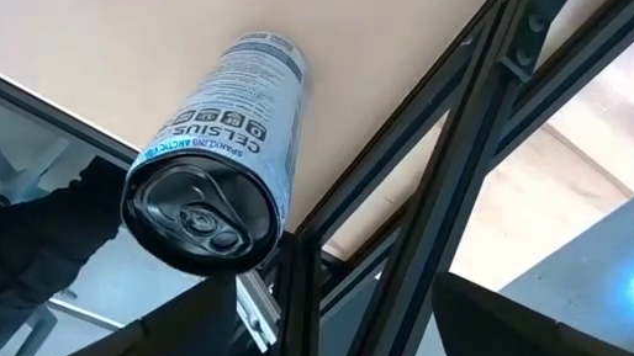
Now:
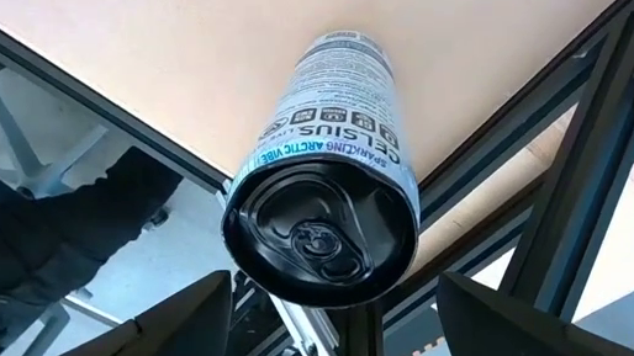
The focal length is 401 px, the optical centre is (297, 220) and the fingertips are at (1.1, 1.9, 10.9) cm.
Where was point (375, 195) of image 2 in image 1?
[238, 181]
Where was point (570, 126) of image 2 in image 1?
[451, 111]
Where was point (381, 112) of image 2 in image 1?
[258, 109]
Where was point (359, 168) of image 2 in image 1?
[218, 159]
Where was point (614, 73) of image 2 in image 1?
[484, 60]
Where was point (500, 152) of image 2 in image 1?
[404, 141]
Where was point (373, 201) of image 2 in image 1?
[237, 186]
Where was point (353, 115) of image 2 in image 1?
[225, 114]
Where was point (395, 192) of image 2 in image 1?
[251, 178]
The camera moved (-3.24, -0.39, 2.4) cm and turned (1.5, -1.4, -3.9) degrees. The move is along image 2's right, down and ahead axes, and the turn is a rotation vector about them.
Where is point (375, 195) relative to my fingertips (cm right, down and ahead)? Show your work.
In image 1: (238, 181)
Lens distortion: small
Without the rotation = (238, 181) rotated by (-1.5, 1.4, 3.9) degrees = (251, 188)
Shift in x = 251 - 375 = -124 px
Pixels from centre = 251 - 297 = -46 px
Depth = (focal length · move right - pixels from centre · move ahead) / shift = (401 · (-3.24) - (-46) · 2.4) / (-124) = (-1299.24 - (-110.4)) / (-124) = -1188.84 / (-124) = 9.6 cm
Right of the camera = (x - centre x) · depth / focal length = (375 - 297) · 9.6 / 401 = 1.9 cm
Down from the camera = (y - centre y) · depth / focal length = (195 - 220) · 9.6 / 401 = -0.6 cm
Offset = (right, down, depth) - fingertips = (1.9, -0.6, 9.6) - (1.1, 1.9, 10.9) = (0.8, -2.5, -1.3) cm
If I closed now, would that point be between the fingertips? no
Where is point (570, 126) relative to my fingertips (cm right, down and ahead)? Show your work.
In image 1: (451, 111)
Lens distortion: small
Without the rotation = (451, 111) rotated by (-1.5, 1.4, 3.9) degrees = (468, 132)
Shift in x = 468 - 570 = -102 px
Pixels from centre = 468 - 297 = 171 px
Depth = (focal length · move right - pixels from centre · move ahead) / shift = (401 · (-3.24) - 171 · 2.4) / (-102) = (-1299.24 - 410.4) / (-102) = -1709.64 / (-102) = 16.8 cm
Right of the camera ≈ 11.6 cm
Down from the camera ≈ -4.0 cm
Offset = (right, down, depth) - fingertips = (11.6, -4.0, 16.8) - (1.1, 1.9, 10.9) = (10.5, -5.9, 5.9) cm
If I closed now, would that point be between the fingertips? no
